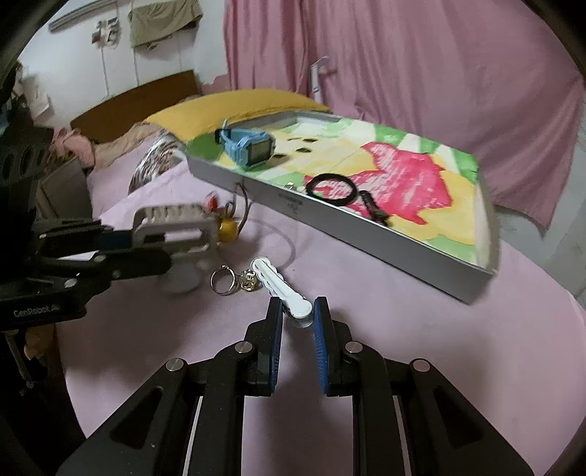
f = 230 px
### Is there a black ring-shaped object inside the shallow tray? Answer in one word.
Yes

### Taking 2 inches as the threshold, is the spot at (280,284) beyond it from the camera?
Yes.

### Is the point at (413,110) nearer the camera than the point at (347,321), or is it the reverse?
The point at (347,321).

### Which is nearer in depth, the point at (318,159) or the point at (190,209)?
The point at (190,209).

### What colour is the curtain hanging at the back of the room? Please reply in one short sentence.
The curtain is a dusty pink.

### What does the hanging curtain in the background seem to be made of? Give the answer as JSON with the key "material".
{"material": "fabric"}

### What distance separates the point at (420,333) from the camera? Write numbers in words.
Five inches.

